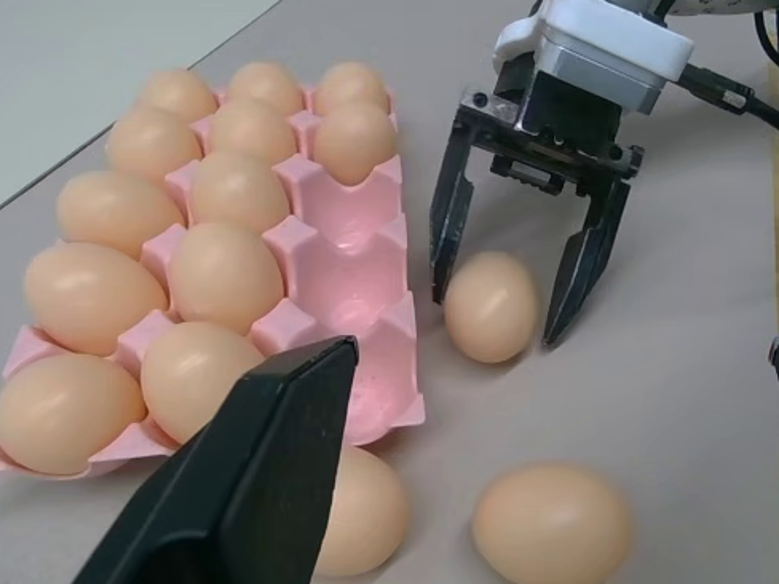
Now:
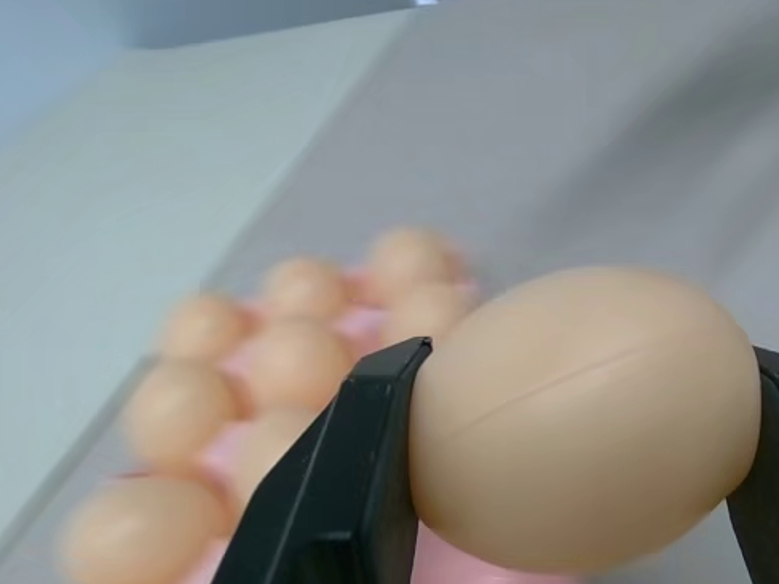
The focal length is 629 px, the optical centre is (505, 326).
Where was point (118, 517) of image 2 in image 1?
[104, 192]
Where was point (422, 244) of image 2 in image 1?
[369, 79]
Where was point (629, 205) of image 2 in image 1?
hidden
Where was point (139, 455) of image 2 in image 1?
[117, 166]
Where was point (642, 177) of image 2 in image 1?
hidden
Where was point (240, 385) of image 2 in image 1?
[205, 138]
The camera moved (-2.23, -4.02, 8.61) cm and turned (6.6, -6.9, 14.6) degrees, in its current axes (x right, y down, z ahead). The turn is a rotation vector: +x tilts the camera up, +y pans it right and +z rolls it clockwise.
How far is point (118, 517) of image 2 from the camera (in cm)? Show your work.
In image 1: (104, 192)
Lens distortion: small
Corrected for the turn = (104, 192) rotated by (-6.6, 6.9, -14.6) degrees = (196, 360)
Shift in y = 360 - 517 = -157 px
Pixels from centre = 360 - 326 = 34 px
Depth = (focal length · move down - pixels from centre · move ahead) / shift = (629 · (-4.02) - 34 · 8.61) / (-157) = (-2528.58 - 292.74) / (-157) = -2821.32 / (-157) = 18.0 cm
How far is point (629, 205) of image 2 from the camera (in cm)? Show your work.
In image 1: hidden, so can't triangulate
Depth ≈ 31.5 cm
